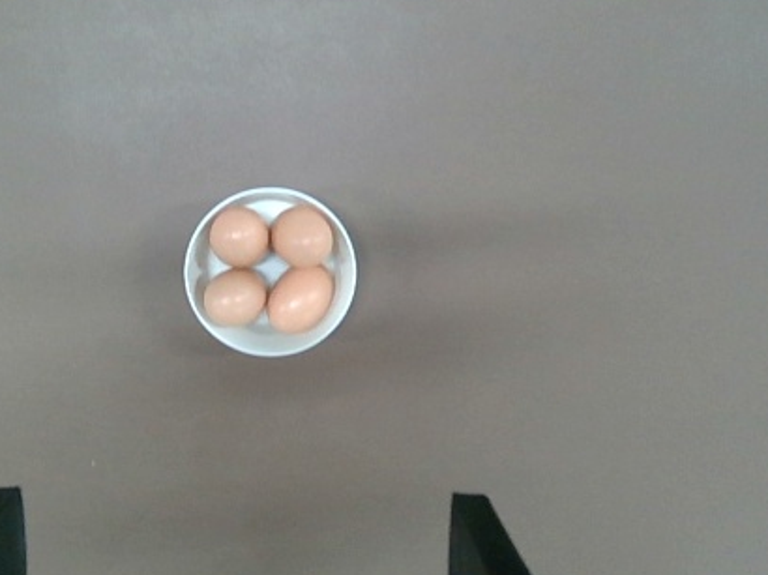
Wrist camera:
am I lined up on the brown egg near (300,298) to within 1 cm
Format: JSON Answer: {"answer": false}
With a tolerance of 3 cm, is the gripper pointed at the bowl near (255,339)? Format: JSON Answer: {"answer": false}
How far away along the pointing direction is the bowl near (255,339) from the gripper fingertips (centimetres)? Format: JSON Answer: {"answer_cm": 35.1}
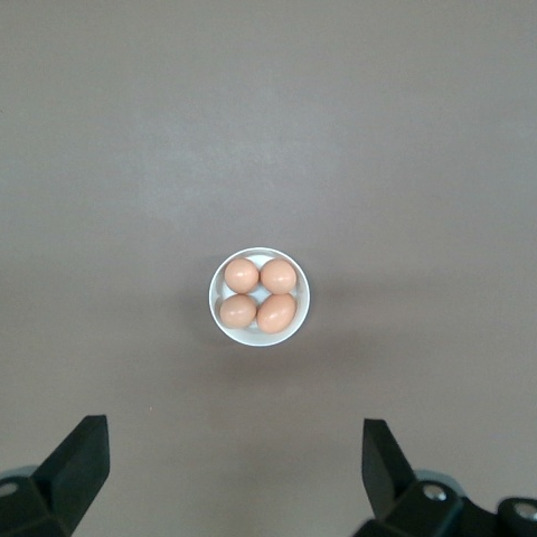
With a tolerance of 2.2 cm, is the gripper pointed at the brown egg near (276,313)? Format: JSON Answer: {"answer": false}
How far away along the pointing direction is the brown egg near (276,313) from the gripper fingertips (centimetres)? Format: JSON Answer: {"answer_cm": 34.9}
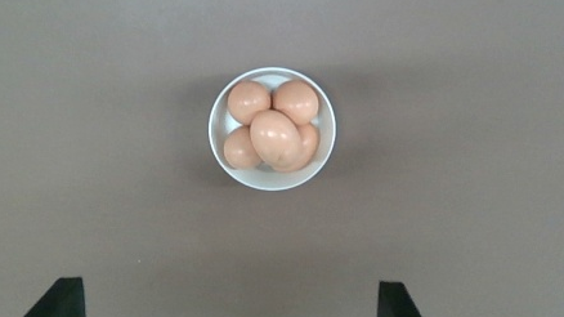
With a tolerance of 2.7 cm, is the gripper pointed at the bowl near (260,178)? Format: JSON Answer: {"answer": false}
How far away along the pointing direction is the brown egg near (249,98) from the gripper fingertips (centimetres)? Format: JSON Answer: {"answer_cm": 30.0}
